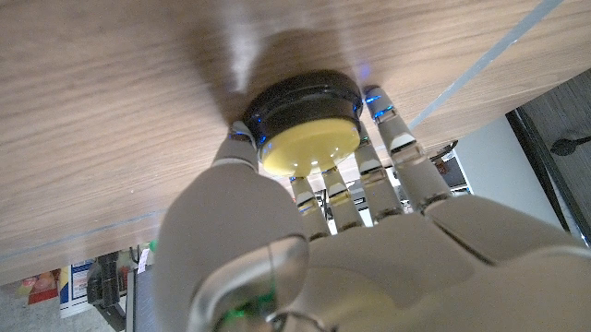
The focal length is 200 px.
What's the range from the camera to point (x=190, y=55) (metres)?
Maybe 0.072 m.

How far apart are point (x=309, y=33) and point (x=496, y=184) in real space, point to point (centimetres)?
Around 173.4 cm, point to point.

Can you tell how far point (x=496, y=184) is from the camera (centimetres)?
The camera is 128.0 cm from point (x=496, y=184).

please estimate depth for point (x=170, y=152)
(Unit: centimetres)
Depth: 12.5 cm.

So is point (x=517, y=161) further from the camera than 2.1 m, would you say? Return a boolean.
False

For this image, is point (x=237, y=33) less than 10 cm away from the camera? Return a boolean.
True

